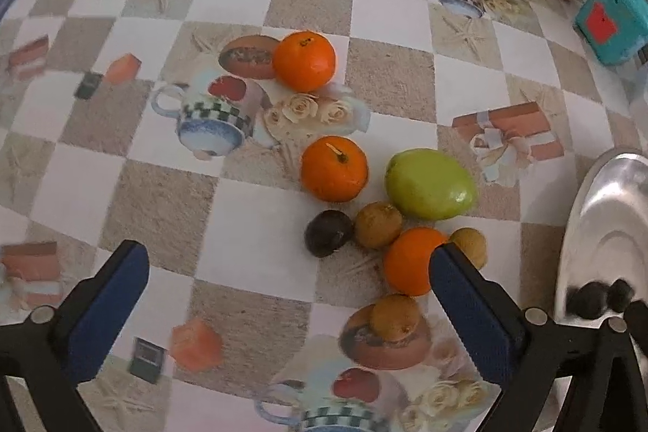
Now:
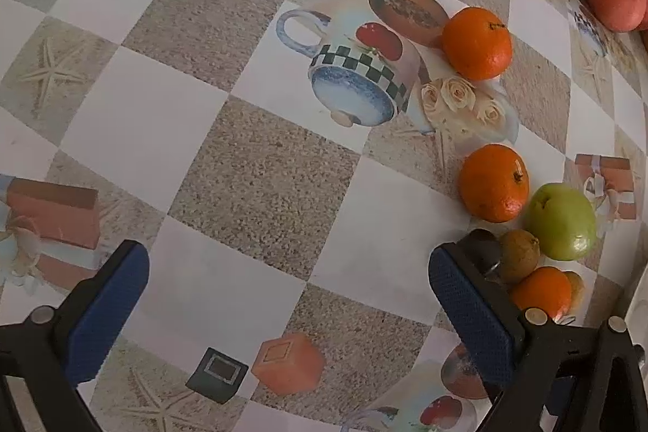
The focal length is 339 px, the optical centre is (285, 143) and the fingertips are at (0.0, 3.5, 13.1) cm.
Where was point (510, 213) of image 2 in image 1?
[345, 189]
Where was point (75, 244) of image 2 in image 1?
[46, 280]
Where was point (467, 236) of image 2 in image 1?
[315, 219]
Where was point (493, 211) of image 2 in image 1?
[324, 192]
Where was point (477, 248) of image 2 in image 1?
[317, 225]
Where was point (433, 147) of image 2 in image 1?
[280, 156]
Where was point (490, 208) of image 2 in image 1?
[321, 190]
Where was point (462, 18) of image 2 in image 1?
[278, 47]
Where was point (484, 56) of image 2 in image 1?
[300, 70]
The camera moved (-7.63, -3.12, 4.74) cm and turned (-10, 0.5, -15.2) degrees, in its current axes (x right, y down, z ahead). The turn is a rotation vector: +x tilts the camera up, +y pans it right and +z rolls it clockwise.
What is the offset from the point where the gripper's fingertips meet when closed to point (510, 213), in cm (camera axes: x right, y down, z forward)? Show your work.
Same point in image 1: (345, 189)
Lens distortion: too large to triangulate
Estimated depth: about 12.9 cm
Right of the camera: about 10.4 cm
Down from the camera: about 3.2 cm
From the fingertips = (right, down, depth) - fingertips = (10.4, 3.2, 12.9) - (0.0, 3.5, 13.1) = (10.4, -0.3, -0.2) cm
Between the fingers? no
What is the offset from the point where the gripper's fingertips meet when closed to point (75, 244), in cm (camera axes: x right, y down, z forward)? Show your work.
Same point in image 1: (46, 280)
Lens distortion: large, but it mostly cancels out here
Corrected for the turn = (46, 280) rotated by (10, -0.5, 15.2) degrees = (31, 152)
Disparity in y = 152 - 244 = -92 px
Pixels from centre = 152 - 143 = 9 px
Depth = (focal length * move down - pixels from centre * move ahead) / disparity = (339 * (-3.12) - 9 * 4.74) / (-92) = (-1057.68 - 42.66) / (-92) = -1100.34 / (-92) = 12.0 cm
Right of the camera: about -9.0 cm
Down from the camera: about 4.3 cm
From the fingertips = (right, down, depth) - fingertips = (-9.0, 4.3, 12.0) - (0.0, 3.5, 13.1) = (-9.0, 0.8, -1.1) cm
Between the fingers? no
